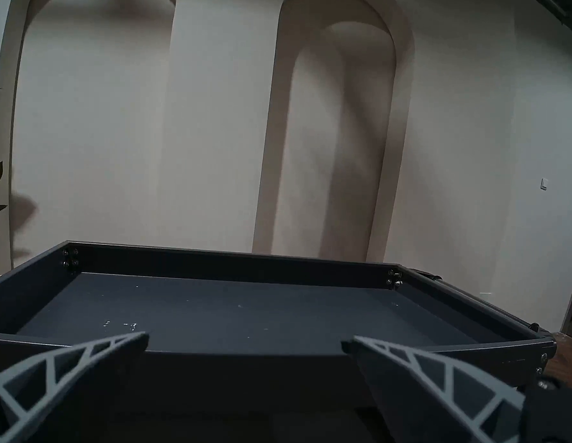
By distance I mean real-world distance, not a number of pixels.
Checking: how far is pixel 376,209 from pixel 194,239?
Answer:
1.12 metres
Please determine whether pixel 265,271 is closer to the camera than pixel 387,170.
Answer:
Yes
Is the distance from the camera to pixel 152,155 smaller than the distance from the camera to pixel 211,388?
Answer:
No
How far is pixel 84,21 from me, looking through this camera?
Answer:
1.38 metres
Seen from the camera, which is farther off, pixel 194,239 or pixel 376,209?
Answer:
Pixel 376,209
